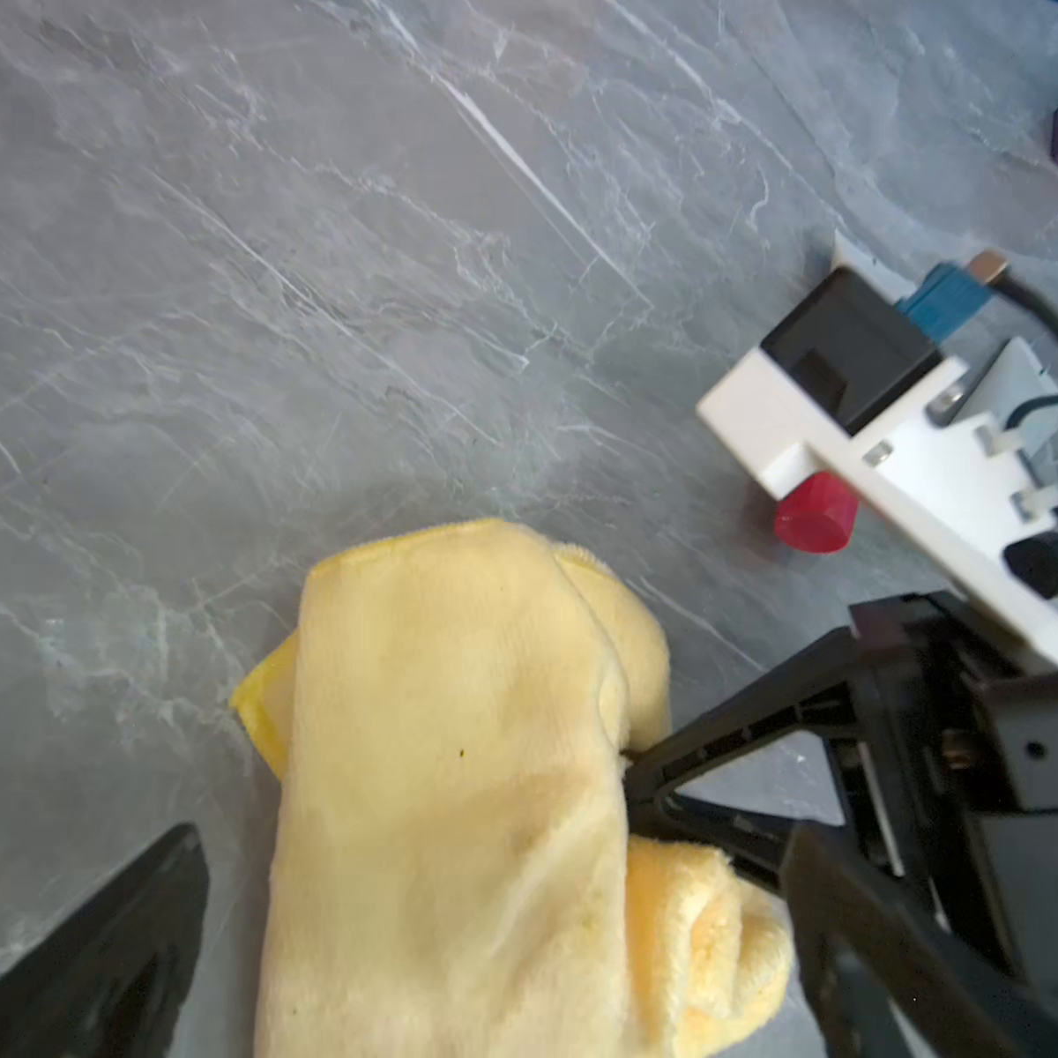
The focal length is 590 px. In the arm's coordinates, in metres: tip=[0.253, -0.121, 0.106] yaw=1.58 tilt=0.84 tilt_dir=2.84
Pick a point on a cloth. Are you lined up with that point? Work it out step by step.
Cloth: at (452, 780)
Going straight down, the gripper lands at: (436, 813)
Error right in the image ~ 0.004 m
Error up in the image ~ 0.007 m
Image right, in the arm's axes = (cos(yaw), sin(yaw)) = (cos(1.58), sin(1.58)) = (-0.009, 1.000)
Image up, in the arm's axes = (-sin(yaw), cos(yaw)) = (-1.000, -0.009)
Move = error right * image right + error up * image up = 0.004 * (-0.009, 1.000) + 0.007 * (-1.000, -0.009) = (-0.007, 0.004) m
Goal = tip + move = (0.253, -0.121) + (-0.007, 0.004) = (0.246, -0.117) m
Length of the move = sqrt((-0.007)**2 + 0.004**2) = 0.008 m
Lined up (within 0.02 m)? 0.008 < 0.02, so yes
